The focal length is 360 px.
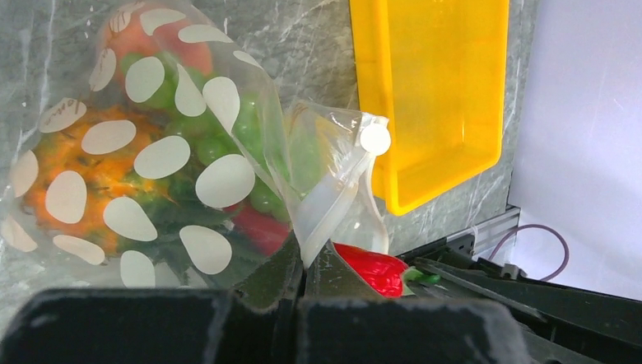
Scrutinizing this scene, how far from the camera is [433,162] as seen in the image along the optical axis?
0.54 metres

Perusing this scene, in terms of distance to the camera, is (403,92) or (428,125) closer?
(403,92)

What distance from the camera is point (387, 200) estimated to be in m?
0.43

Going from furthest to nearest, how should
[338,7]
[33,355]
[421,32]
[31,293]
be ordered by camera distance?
[421,32]
[338,7]
[31,293]
[33,355]

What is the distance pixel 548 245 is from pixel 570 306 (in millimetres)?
676

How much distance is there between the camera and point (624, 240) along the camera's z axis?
2.093ft

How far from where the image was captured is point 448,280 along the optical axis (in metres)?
0.20

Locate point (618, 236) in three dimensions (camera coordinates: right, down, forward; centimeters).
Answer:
(55.4, 10.2, 64.4)

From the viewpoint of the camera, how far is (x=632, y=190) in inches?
24.27

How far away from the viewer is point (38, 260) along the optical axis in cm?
28.0

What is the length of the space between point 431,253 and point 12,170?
1.827 feet

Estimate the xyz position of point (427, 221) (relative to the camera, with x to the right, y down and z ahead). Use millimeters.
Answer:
(178, 67, 588)

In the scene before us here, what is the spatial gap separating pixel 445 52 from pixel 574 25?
33.3cm

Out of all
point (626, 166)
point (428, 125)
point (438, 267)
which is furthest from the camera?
point (626, 166)

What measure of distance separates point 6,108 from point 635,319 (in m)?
0.41

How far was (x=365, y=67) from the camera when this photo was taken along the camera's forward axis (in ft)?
1.33

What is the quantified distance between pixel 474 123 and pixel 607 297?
42.3 centimetres

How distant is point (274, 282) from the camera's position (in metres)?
0.08

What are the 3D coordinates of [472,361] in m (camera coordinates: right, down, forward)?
(0.013, 0.015, 0.030)

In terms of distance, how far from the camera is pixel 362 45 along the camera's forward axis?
39.8cm

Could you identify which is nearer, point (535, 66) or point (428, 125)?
point (428, 125)

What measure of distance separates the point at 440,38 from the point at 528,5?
0.850ft

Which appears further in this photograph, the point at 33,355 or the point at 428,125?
the point at 428,125
